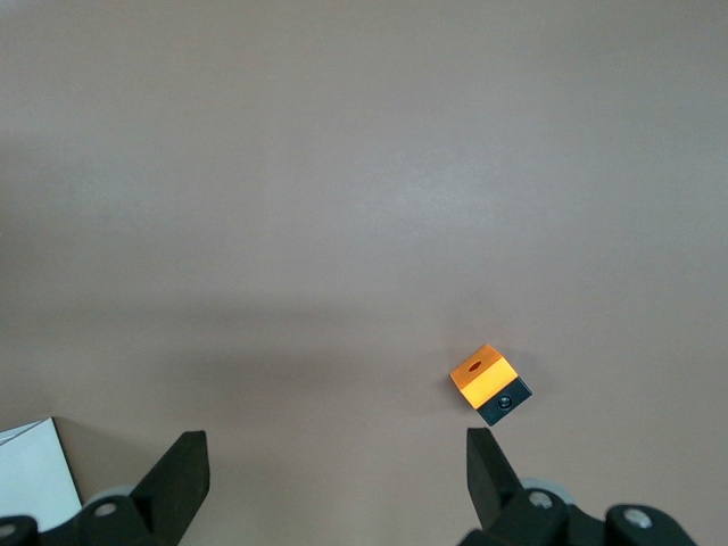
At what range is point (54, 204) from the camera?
2.031 feet

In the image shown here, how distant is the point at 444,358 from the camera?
0.64 metres

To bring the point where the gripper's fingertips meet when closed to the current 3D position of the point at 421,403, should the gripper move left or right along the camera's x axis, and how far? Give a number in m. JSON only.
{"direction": "right", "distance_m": 0.091}

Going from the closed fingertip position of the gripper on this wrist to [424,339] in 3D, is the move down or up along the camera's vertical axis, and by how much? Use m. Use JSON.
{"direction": "down", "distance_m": 0.034}

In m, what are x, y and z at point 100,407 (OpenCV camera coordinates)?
(-0.392, 0.196, 0.644)

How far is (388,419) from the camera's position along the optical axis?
0.65 m

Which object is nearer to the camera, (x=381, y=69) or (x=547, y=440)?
(x=381, y=69)

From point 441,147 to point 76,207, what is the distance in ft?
1.72

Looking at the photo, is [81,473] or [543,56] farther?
[81,473]

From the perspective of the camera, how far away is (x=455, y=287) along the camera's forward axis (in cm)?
63.2

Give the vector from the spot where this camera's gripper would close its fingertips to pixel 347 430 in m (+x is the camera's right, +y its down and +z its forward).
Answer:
(-0.017, 0.171, 0.486)

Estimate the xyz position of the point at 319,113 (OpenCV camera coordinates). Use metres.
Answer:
(-0.066, -0.225, 0.610)

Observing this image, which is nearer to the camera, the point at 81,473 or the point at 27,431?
the point at 27,431

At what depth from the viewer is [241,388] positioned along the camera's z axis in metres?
0.64

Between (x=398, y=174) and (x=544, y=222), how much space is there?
0.22 m

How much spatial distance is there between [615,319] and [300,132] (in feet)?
1.73

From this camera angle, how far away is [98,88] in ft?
1.99

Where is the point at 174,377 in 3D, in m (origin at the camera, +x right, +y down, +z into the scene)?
(-0.281, 0.150, 0.641)

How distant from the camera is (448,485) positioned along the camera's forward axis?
0.66 m

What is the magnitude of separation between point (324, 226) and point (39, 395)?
489 mm

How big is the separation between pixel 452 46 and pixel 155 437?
706 millimetres

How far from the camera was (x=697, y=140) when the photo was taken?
2.023 ft

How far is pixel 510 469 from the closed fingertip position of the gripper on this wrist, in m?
0.07

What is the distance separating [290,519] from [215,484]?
0.12 meters

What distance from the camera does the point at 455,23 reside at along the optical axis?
1.972 ft
